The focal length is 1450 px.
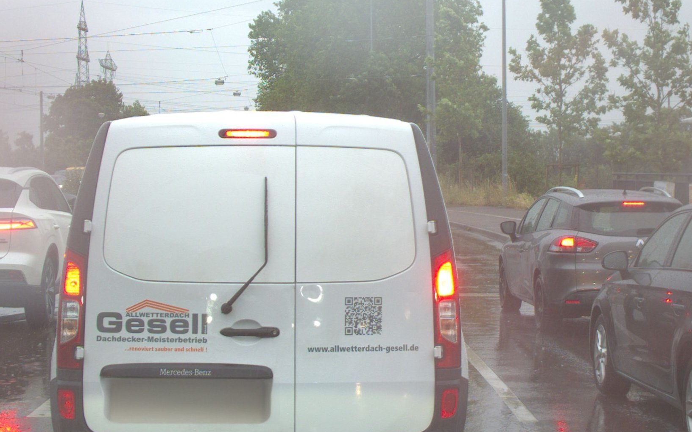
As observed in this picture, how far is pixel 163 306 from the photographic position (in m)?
5.77

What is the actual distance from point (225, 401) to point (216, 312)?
35 centimetres

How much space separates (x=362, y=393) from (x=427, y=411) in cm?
28

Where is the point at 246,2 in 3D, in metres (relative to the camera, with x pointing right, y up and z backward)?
(-0.39, 0.84, -5.73)

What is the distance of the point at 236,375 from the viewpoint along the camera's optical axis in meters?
5.75

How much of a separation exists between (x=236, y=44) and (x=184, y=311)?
1.08 metres

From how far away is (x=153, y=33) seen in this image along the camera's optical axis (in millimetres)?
5745

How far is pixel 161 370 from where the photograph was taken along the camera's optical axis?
5758 mm

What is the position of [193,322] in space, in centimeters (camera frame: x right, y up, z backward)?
(-61, -42, -578)

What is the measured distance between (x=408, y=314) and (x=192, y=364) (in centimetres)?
88

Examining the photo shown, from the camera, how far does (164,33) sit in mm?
5754

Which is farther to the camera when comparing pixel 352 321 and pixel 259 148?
pixel 259 148

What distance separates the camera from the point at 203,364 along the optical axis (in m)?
5.75

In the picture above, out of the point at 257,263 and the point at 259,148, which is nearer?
the point at 257,263

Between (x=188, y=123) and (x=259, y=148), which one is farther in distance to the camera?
(x=259, y=148)

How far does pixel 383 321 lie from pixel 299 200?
59 cm

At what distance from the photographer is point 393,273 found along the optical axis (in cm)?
582

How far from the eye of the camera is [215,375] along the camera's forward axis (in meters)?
5.76

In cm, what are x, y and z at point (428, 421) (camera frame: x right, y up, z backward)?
(33, -82, -580)

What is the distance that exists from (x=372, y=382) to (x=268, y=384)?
1.34 ft

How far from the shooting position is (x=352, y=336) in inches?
228
